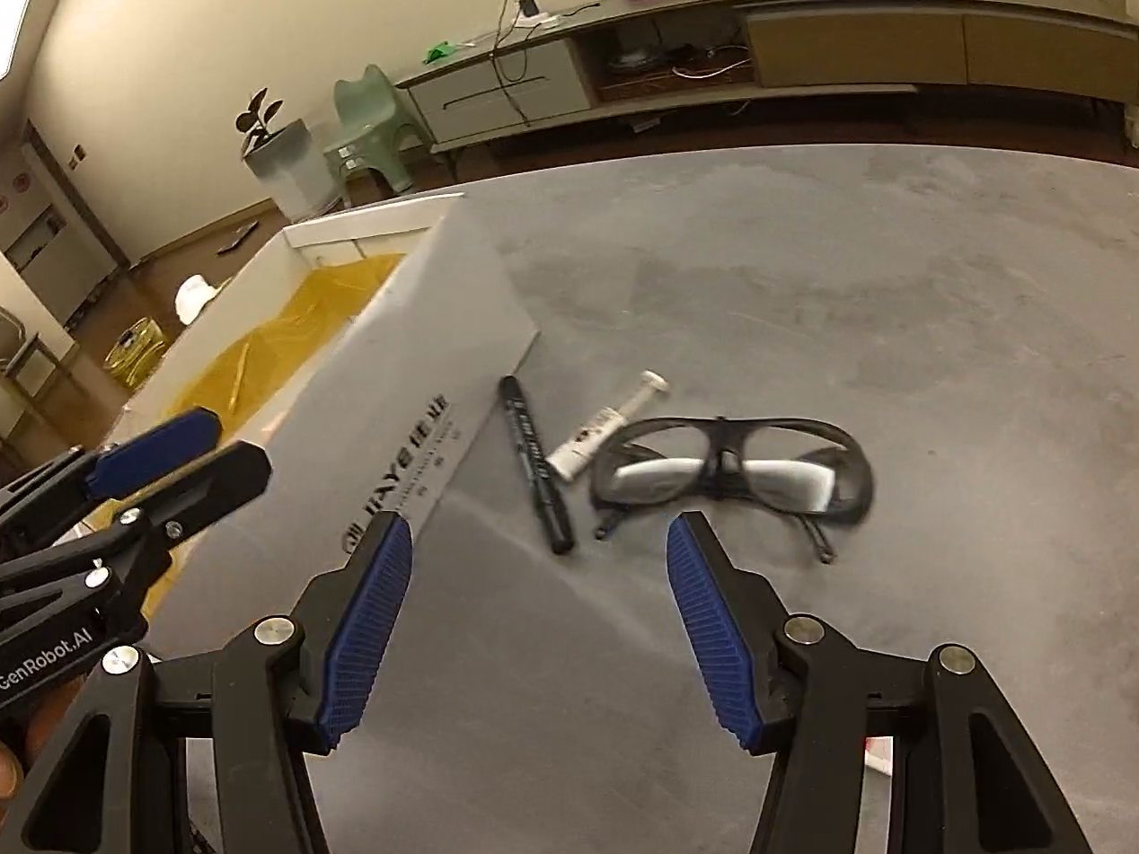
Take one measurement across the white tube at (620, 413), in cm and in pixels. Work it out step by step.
Real span ≈ 8.3 cm
Edges: (556, 472), (661, 377)
Span in pixels = √((661 − 556)² + (472 − 377)²) = 142 px
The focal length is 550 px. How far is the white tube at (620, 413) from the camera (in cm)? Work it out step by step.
Distance = focal length × real span ÷ span in pixels = 550 × 8.3 ÷ 142 = 32.1 cm
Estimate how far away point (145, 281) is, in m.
3.492
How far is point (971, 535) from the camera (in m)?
0.186
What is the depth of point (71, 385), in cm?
281.2
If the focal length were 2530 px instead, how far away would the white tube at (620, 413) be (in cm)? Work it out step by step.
Distance = focal length × real span ÷ span in pixels = 2530 × 8.3 ÷ 142 = 147.9 cm
